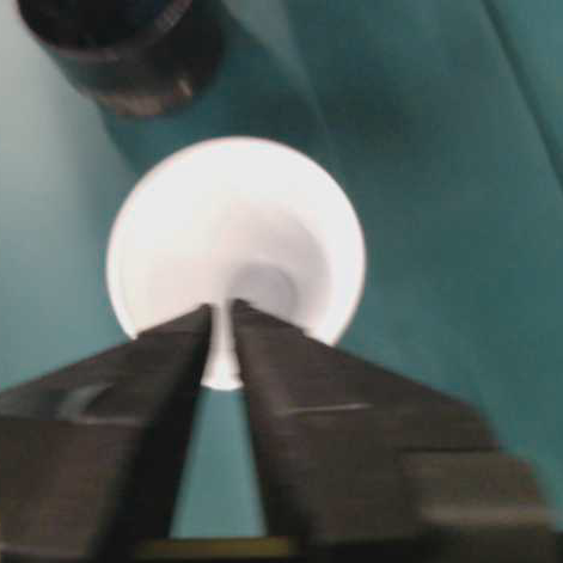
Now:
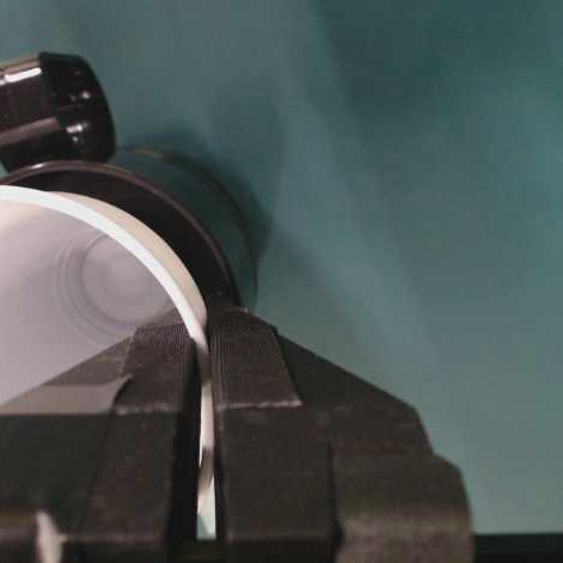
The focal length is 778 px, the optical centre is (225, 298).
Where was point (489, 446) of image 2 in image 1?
[386, 165]
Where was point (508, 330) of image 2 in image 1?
[396, 76]
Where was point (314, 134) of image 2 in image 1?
out of view
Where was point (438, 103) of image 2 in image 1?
out of view
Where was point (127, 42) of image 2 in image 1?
out of view
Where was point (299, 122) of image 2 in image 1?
out of view
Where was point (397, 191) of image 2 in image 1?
out of view
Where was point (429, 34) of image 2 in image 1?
out of view
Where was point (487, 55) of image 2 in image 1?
out of view
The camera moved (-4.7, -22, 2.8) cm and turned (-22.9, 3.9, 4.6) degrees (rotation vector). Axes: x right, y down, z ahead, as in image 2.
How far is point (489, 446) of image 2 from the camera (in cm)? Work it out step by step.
Same point in image 1: (386, 165)
Lens distortion: small
Without the rotation = (386, 165) rotated by (22.9, -3.9, -4.6) degrees = (327, -209)
Shift in y = -209 - 446 = -655 px
Pixels from centre = -209 - 298 = -507 px
Depth = (focal length × move down - pixels from centre × move ahead) / shift = (778 × (-22) - (-507) × 2.8) / (-655) = (-17116 - (-1419.6)) / (-655) = -15696.4 / (-655) = 24.0 cm
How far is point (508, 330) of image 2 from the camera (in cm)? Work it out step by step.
Same point in image 1: (396, 76)
Lens distortion: small
Without the rotation = (396, 76) rotated by (22.9, -3.9, -4.6) degrees = (337, -337)
Shift in y = -337 - 330 = -667 px
Pixels from centre = -337 - 298 = -635 px
Depth = (focal length × move down - pixels from centre × move ahead) / shift = (778 × (-22) - (-635) × 2.8) / (-667) = (-17116 - (-1778)) / (-667) = -15338 / (-667) = 23.0 cm
